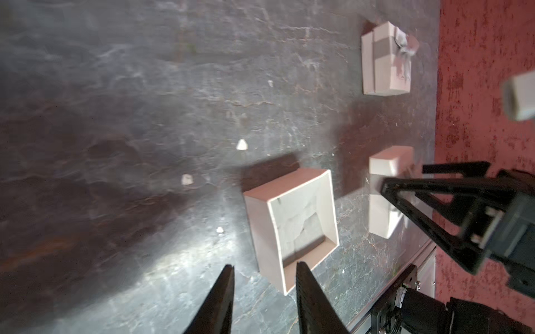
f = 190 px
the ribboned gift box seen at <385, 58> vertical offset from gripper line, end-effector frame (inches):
up: 3.7
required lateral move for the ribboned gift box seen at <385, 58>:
right
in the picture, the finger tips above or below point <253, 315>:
above
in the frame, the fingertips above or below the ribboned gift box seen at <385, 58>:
below
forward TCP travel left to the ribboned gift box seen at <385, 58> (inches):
8.1
